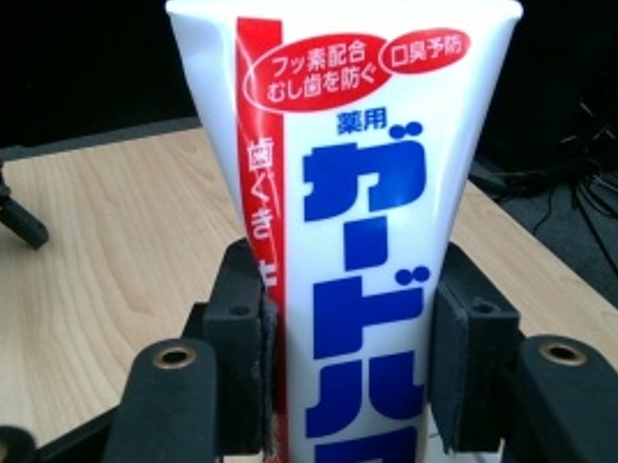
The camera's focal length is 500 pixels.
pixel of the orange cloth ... Not found.
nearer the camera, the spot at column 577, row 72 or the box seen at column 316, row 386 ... Not visible.
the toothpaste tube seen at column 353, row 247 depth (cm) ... 8.0
